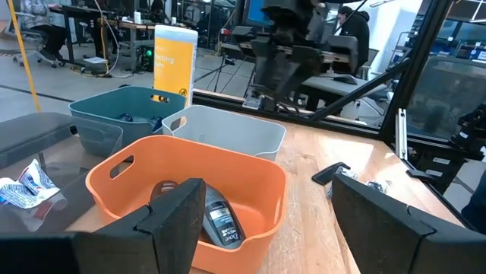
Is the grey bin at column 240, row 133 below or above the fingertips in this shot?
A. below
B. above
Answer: B
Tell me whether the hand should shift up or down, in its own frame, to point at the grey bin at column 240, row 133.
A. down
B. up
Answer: A
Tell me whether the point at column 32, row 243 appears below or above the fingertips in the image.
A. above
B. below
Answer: B
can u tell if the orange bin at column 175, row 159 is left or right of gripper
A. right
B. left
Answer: B
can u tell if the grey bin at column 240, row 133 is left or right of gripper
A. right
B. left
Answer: B
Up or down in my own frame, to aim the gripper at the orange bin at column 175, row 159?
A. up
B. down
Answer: B
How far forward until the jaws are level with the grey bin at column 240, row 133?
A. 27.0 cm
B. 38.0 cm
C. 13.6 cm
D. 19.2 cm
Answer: B
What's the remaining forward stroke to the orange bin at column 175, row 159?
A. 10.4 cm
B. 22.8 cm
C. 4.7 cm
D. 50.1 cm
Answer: B
